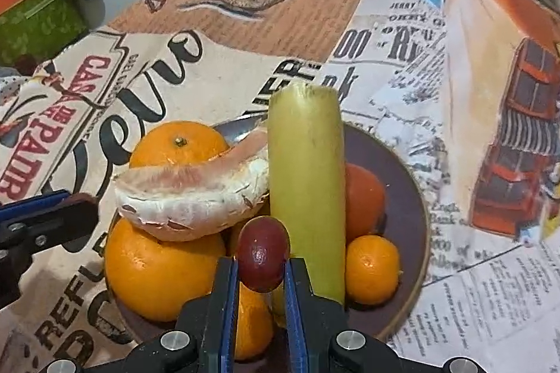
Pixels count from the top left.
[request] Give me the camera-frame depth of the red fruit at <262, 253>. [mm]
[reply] 115 millimetres.
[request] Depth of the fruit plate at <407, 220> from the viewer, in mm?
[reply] I'd say 196 millimetres.
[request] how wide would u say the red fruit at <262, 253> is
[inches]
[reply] My estimate is 0.6 inches.
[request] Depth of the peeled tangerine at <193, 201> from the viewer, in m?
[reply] It's roughly 0.158 metres from the lens.
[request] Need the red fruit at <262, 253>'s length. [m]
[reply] Roughly 0.025 metres.
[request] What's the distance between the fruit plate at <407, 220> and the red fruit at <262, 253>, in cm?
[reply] They're about 11.7 centimetres apart.
